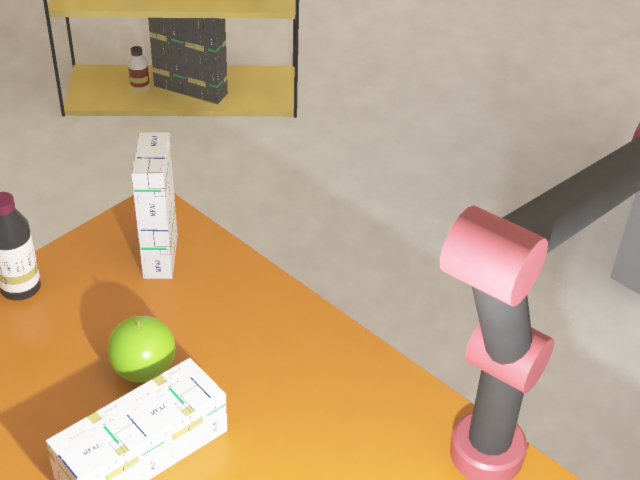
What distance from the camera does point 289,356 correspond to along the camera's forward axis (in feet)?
4.472

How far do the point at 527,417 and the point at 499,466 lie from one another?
90.9cm

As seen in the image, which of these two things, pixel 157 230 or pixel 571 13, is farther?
pixel 571 13

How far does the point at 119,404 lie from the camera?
3.970 feet

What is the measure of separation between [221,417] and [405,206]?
136.1cm

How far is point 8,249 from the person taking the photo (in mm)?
1359

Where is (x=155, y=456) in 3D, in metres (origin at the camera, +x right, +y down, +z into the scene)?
(-0.184, 0.242, 1.203)

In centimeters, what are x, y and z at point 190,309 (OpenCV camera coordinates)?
(-17.0, 9.1, 141.8)

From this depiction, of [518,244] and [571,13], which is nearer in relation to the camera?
[518,244]

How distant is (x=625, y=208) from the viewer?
2561 mm

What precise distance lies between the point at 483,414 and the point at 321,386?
232 mm

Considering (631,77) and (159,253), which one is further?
(631,77)

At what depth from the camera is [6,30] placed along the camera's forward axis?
3.059 m

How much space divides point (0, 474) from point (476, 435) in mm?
539

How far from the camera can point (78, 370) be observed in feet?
4.382

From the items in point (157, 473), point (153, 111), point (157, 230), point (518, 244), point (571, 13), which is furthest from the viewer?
point (571, 13)

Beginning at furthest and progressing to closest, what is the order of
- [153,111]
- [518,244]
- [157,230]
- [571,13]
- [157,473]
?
[571,13], [153,111], [157,230], [157,473], [518,244]

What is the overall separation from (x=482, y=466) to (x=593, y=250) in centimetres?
133.7

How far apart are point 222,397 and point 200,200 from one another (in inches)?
53.06

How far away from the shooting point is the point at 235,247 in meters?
1.509

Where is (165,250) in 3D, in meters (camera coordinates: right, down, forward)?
(-0.204, 0.014, 1.423)

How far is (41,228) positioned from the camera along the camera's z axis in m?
2.448

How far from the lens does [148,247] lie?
141.9 centimetres
